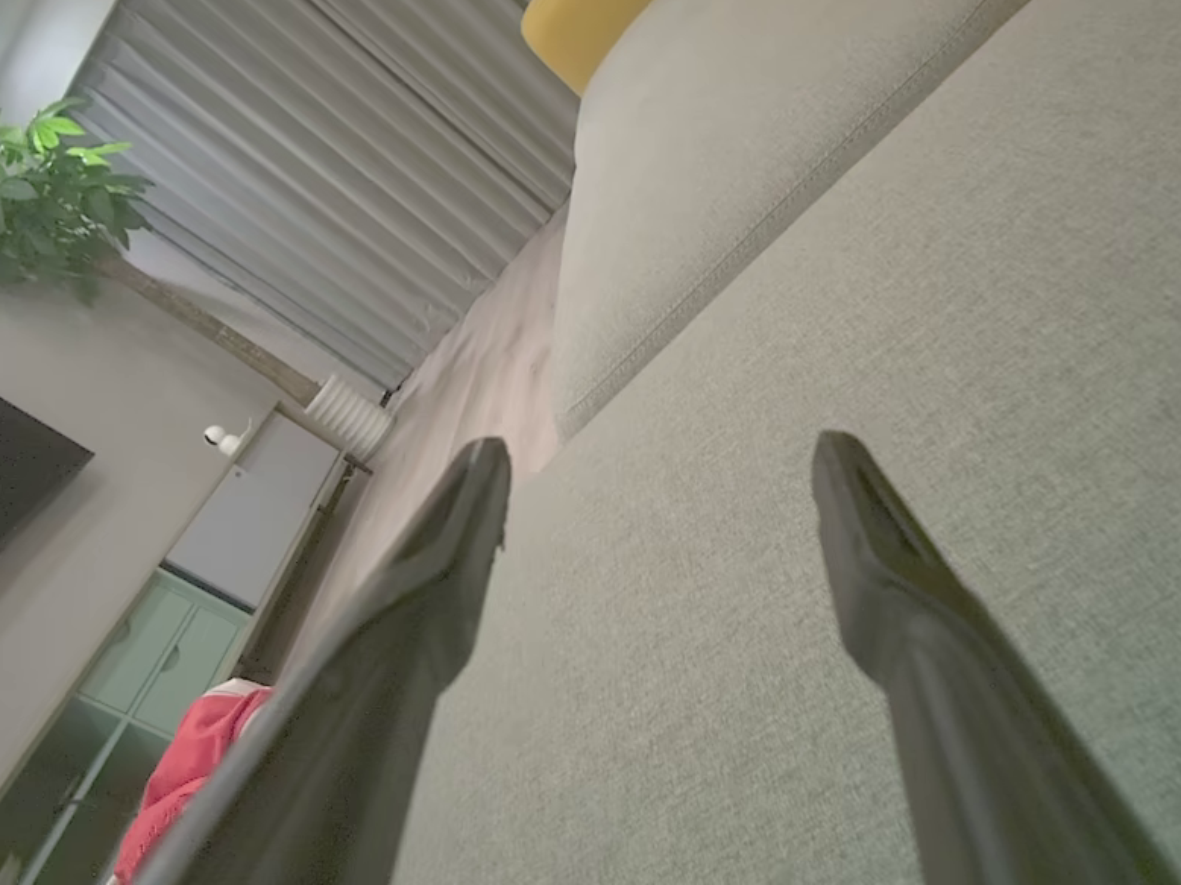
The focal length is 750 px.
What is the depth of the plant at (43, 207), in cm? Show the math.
Actual size: about 66.9 cm
Edge pixels: (22, 126), (65, 292)
Size in the image = sqrt((65 - 22)^2 + (292 - 126)^2) = 171 px
Distance = focal length * actual size / size in the image = 750 * 66.9 / 171 = 293.4 cm
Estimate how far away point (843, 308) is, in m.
0.32
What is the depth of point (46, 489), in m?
2.43
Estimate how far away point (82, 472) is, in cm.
265.4
